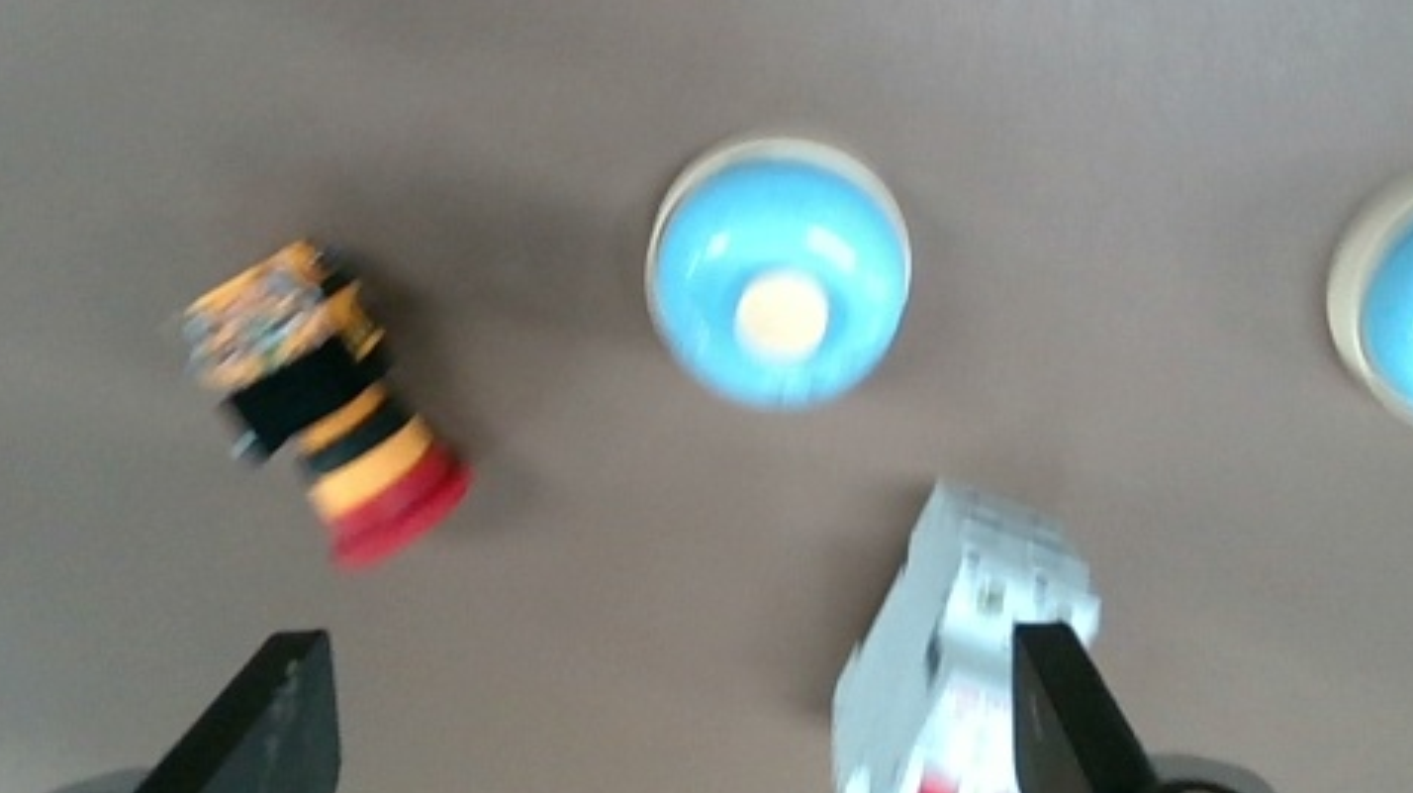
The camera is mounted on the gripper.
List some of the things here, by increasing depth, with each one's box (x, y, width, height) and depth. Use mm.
blue round button: [647, 140, 264, 270], 251 mm
orange and black toy: [184, 241, 285, 326], 270 mm

